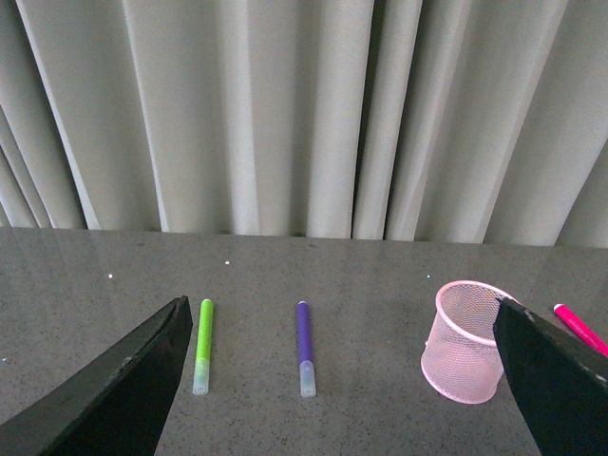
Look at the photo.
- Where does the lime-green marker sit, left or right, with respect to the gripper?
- I'd say left.
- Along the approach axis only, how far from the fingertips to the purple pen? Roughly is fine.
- 25 cm along the approach axis.
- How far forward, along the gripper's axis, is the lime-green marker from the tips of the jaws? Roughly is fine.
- 23 cm along the approach axis.
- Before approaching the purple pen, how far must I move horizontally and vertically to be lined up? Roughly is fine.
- Move 1 cm to the left and 26 cm down.
